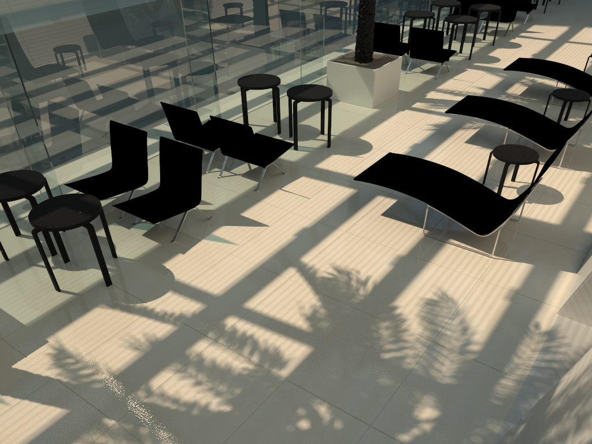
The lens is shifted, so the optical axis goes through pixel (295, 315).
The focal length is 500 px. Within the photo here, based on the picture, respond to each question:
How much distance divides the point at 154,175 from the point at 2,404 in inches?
163

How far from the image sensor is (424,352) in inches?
176

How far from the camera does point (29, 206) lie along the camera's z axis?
635cm

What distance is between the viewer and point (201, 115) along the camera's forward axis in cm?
797

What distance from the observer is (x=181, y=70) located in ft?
24.4

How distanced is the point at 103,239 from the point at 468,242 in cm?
426

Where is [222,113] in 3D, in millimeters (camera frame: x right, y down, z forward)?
(-1237, -3404, 8460)

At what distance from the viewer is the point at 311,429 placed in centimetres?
389

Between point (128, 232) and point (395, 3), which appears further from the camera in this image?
point (395, 3)

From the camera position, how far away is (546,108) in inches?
326

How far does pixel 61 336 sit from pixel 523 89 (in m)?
9.42

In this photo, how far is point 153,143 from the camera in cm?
755

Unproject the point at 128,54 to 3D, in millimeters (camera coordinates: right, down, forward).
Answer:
(-2212, -3459, 6660)

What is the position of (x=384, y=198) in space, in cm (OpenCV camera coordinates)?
(116, -153, 660)

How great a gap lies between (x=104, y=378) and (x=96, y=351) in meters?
0.37

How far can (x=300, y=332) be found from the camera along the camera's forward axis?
15.4ft

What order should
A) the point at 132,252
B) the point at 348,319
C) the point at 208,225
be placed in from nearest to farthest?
the point at 348,319
the point at 132,252
the point at 208,225

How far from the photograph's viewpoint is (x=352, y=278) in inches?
209

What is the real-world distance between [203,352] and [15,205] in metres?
3.55

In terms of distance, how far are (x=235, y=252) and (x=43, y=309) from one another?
206 cm

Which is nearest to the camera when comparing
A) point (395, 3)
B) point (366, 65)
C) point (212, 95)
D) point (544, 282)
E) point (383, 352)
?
point (383, 352)

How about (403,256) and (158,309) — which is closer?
(158,309)

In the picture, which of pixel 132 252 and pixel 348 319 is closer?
pixel 348 319
